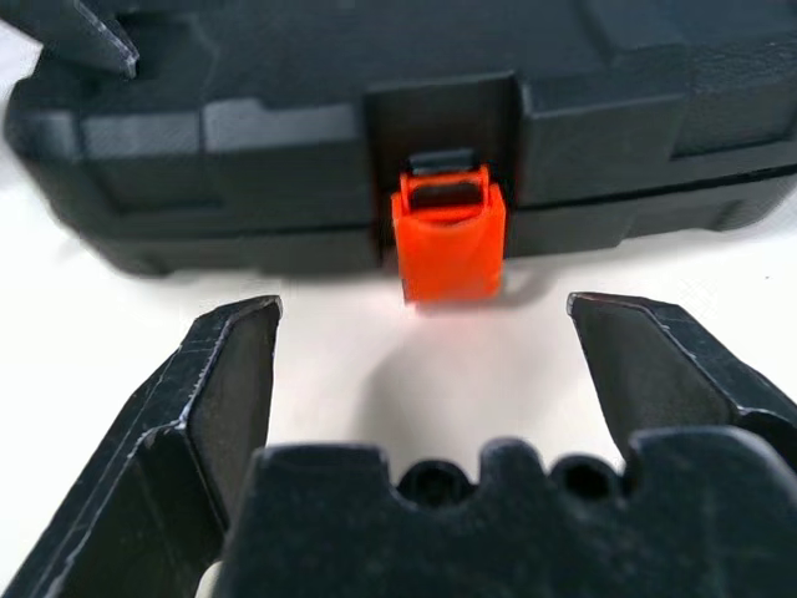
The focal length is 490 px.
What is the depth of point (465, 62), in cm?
12.2
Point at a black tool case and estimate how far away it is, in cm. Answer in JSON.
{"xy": [262, 136], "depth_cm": 12.0}
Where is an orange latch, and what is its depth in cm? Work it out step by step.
Pixel: (450, 217)
Edges: (396, 242), (503, 230)
Apparent size = sqrt((503 - 396)^2 + (242 - 230)^2) = 108 px
True size: about 2.8 cm
Depth = focal length * true size / apparent size = 490 * 2.8 / 108 = 12.7 cm
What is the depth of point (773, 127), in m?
0.129
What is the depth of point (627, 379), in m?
0.083
